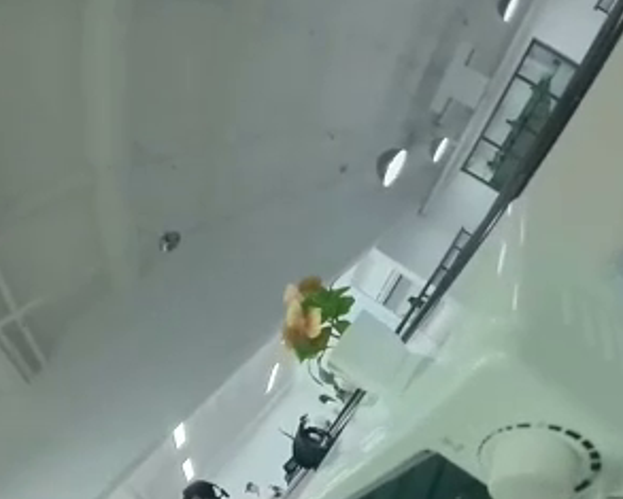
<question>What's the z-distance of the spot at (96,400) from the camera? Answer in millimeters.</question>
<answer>2217 mm.</answer>
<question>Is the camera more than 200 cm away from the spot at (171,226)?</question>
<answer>Yes.</answer>
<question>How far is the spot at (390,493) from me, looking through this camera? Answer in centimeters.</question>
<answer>36.3 cm.</answer>
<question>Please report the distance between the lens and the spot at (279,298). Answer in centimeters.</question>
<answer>387.2 cm.</answer>
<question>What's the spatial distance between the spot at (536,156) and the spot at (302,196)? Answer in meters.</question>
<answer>4.132 m.</answer>
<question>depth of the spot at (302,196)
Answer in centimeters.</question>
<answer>463.6 cm.</answer>
